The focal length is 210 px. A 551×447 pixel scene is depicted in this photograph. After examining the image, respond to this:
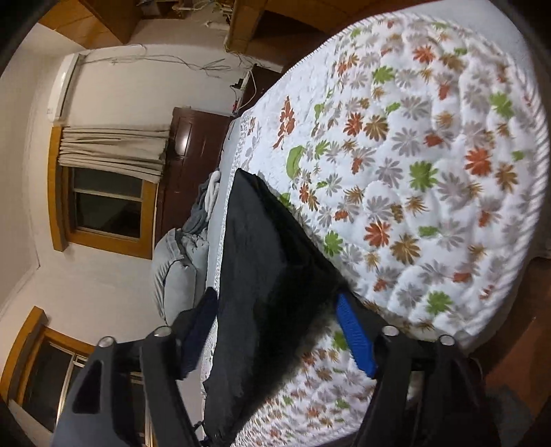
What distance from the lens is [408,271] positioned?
7.8 cm

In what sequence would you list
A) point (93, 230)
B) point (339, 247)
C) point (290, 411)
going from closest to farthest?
1. point (339, 247)
2. point (290, 411)
3. point (93, 230)

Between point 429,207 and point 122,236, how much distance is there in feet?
9.646

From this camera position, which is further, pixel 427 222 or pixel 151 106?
pixel 151 106

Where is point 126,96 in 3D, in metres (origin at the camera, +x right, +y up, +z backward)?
(-1.558, 1.449, -1.454)

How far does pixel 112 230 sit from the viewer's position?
2.150m

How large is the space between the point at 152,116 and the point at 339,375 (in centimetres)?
236.2

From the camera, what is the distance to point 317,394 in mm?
122

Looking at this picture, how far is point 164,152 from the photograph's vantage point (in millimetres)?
1724

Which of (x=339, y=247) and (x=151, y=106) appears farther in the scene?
(x=151, y=106)

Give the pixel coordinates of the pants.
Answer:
(261,261)

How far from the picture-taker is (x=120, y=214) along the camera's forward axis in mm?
2087

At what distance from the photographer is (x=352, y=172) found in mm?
106

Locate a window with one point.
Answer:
(103, 203)

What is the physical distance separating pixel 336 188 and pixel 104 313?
9.579 feet

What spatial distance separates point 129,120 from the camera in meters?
1.556

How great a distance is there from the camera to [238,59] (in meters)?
1.609

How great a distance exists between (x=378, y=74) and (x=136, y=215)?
268.8 cm

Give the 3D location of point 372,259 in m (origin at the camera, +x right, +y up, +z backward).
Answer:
(0.049, -0.013, -0.098)
